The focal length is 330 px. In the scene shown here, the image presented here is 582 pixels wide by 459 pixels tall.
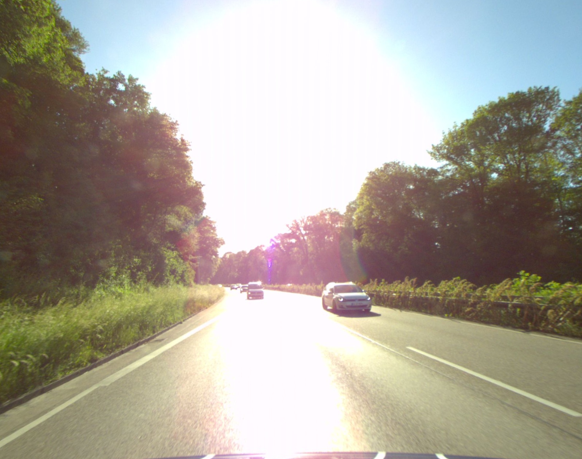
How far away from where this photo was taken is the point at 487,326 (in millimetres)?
10992

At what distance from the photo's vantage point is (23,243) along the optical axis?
1100cm

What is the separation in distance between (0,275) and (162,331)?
4.89 metres

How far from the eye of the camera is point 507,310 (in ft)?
35.8

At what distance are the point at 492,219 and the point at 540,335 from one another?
41.3 metres

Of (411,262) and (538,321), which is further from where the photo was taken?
(411,262)

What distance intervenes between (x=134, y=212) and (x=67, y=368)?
2260 cm

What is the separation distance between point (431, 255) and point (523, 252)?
13.1 metres

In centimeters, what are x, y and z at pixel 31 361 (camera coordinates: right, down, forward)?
(-418, 210, 479)

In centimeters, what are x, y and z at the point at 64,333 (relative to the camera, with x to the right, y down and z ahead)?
(-402, 183, 539)

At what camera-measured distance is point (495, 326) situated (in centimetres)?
1057

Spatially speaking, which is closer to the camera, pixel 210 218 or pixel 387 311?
pixel 387 311

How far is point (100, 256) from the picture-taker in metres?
15.5

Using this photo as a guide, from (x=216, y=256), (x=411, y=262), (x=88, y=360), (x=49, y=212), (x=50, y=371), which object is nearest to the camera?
(x=50, y=371)

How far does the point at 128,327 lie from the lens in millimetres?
8719

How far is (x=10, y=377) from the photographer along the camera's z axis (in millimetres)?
4401

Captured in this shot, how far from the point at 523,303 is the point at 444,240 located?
4166cm

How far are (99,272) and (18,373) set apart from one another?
1244 cm

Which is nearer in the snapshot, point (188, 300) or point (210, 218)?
point (188, 300)

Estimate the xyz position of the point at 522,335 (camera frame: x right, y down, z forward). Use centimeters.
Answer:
(637, 298, 923)

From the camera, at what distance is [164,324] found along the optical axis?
38.3ft

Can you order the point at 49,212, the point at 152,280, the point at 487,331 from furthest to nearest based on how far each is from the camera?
the point at 152,280, the point at 49,212, the point at 487,331

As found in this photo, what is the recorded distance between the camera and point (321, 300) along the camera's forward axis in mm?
19118
